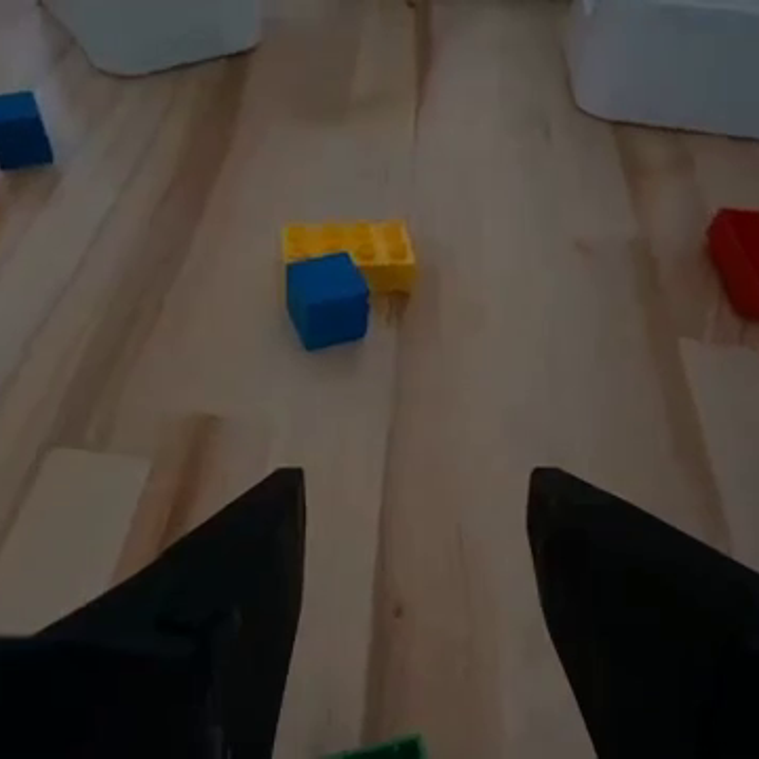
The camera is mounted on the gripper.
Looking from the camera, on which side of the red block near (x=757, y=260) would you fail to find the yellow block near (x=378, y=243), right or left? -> right
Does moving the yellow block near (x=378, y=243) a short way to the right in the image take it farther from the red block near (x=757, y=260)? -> no
